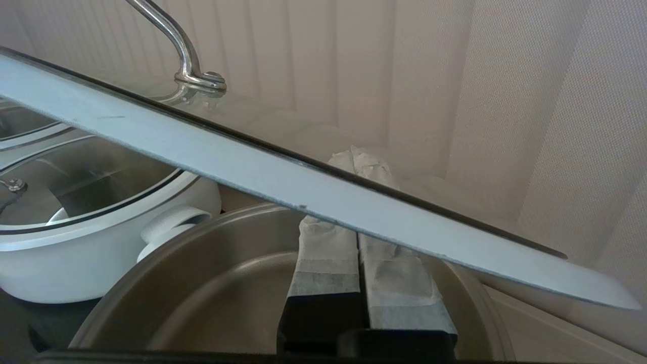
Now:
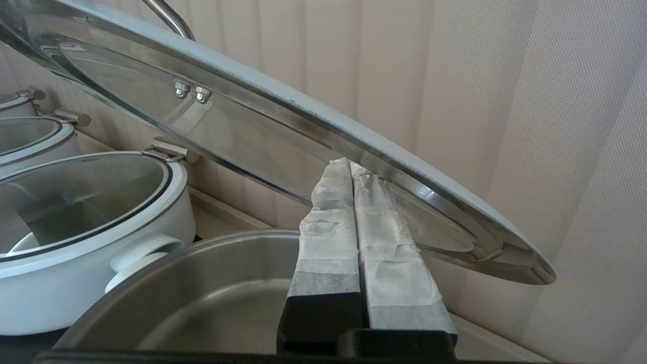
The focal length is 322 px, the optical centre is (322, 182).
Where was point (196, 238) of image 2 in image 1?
[222, 211]
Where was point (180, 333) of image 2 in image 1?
[213, 304]
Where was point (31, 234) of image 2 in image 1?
[63, 207]
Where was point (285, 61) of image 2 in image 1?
[313, 20]
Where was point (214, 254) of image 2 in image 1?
[244, 224]
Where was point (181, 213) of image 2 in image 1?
[206, 186]
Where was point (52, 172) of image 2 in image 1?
[78, 148]
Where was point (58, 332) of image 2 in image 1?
[93, 303]
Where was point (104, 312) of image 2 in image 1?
[138, 281]
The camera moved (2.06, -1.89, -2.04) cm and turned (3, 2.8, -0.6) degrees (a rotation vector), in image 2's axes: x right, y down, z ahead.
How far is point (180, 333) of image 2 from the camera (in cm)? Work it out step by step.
In image 1: (213, 304)
Lens distortion: small
Without the rotation = (213, 304) rotated by (-3, -2.8, 0.6) degrees = (191, 325)
Disparity in x = 191 - 180 = 11 px
Pixels from centre = 191 - 322 = -131 px
Depth = (focal length * move right - pixels from centre * move ahead) / disparity = (322 * 2.06 - (-131) * (-2.04)) / 11 = (663.32 - 267.24) / 11 = 396.08 / 11 = 36.0 cm
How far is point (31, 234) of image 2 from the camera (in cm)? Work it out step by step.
In image 1: (63, 207)
Lens distortion: small
Without the rotation = (63, 207) rotated by (-3, -2.8, 0.6) degrees = (34, 223)
Disparity in y = 223 - 234 = -11 px
Pixels from centre = 223 - 182 = 41 px
Depth = (focal length * move down - pixels from centre * move ahead) / disparity = (322 * (-1.89) - 41 * (-2.04)) / (-11) = (-608.58 - (-83.64)) / (-11) = -524.94 / (-11) = 47.7 cm
